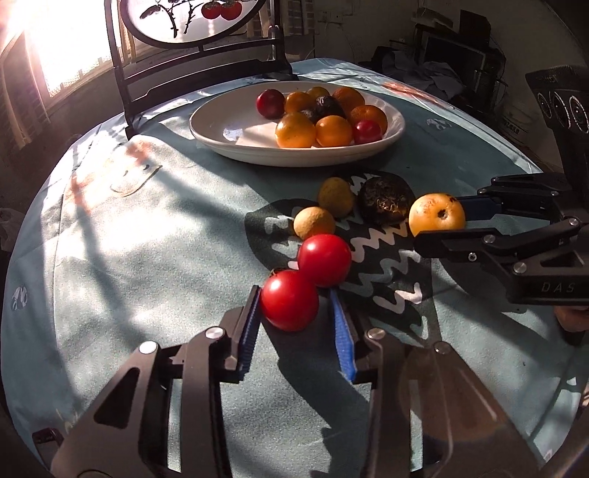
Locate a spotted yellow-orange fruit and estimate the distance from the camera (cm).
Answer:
(437, 215), 11.7 cm

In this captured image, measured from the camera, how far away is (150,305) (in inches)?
4.79

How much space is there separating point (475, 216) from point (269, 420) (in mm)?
183

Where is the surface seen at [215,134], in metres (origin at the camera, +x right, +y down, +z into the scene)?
(-0.092, -0.116, 0.236)

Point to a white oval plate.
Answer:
(221, 141)

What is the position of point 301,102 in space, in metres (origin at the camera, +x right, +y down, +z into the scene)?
(0.008, -0.157, 0.239)

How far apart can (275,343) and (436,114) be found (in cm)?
42.3

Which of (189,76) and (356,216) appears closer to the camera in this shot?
(356,216)

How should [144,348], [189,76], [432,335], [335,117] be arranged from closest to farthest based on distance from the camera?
[144,348]
[432,335]
[335,117]
[189,76]

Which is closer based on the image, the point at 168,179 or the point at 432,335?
the point at 432,335

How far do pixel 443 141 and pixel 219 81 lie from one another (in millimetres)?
431

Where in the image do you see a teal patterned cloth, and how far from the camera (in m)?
(147, 257), 0.144 m

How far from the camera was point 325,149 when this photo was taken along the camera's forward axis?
159 mm

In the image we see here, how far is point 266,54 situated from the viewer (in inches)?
33.97

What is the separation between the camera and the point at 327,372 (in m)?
0.100

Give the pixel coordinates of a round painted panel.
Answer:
(191,24)

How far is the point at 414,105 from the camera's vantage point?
0.313m

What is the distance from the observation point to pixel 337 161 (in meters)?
0.176

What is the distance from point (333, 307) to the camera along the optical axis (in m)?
0.106

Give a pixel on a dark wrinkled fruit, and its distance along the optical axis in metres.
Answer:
(385, 202), 0.151 metres

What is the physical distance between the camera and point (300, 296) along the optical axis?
0.106 metres

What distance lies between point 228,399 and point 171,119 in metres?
0.376
